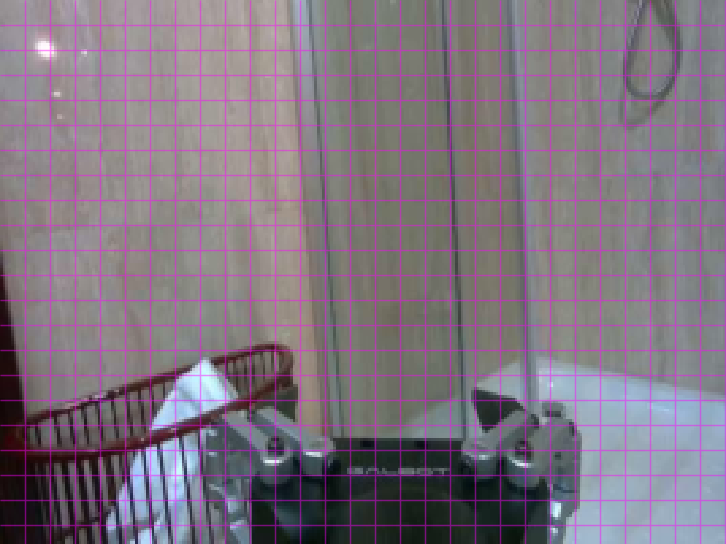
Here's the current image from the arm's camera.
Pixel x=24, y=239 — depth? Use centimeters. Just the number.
54.7

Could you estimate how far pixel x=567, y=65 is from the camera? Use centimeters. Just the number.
117.3

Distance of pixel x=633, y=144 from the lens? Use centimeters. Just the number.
105.6

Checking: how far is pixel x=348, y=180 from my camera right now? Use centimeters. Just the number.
73.9

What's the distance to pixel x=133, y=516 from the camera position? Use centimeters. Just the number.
43.9

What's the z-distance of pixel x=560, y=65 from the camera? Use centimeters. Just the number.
118.8

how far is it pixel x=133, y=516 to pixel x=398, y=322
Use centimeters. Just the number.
43.5

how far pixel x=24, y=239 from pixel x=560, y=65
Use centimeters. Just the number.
138.8

